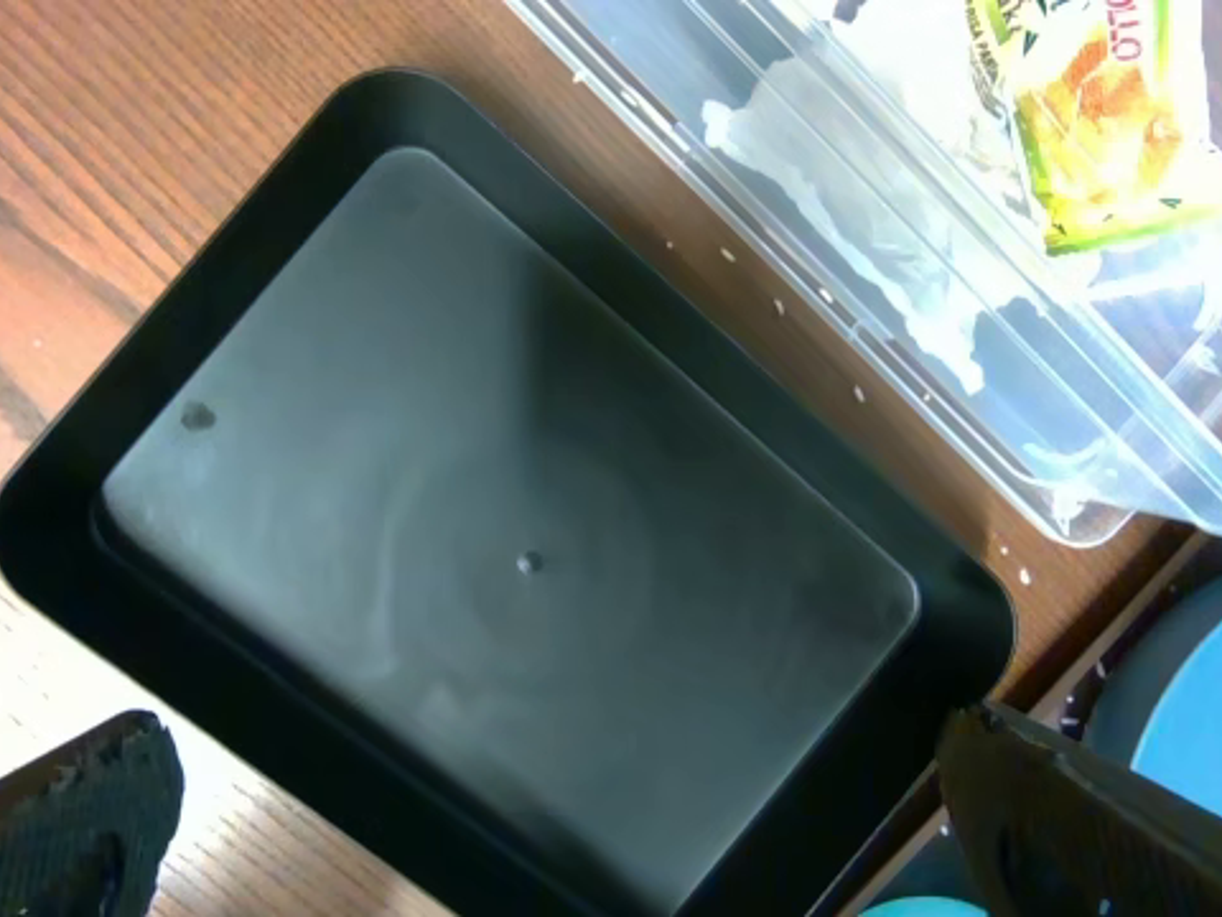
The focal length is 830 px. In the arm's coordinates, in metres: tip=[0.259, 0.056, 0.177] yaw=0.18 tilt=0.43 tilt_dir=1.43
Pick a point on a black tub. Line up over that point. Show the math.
Black tub: at (431, 508)
Going straight down, the gripper lands at: (472, 531)
Gap right in the image ≈ -0.014 m
Gap up in the image ≈ 0.008 m
Image right, in the arm's axes = (cos(yaw), sin(yaw)) = (cos(0.18), sin(0.18)) = (0.984, 0.179)
Image up, in the arm's axes = (-sin(yaw), cos(yaw)) = (-0.179, 0.984)
Move = gap right · image right + gap up · image up = -0.014 · (0.984, 0.179) + 0.008 · (-0.179, 0.984) = (-0.015, 0.005) m
Goal = tip + move = (0.259, 0.056) + (-0.015, 0.005) = (0.244, 0.061) m
Distance to move = √((-0.015)² + 0.005²) = 0.016 m
Lined up before the move (within 0.02 m)? 0.016 < 0.02, so yes
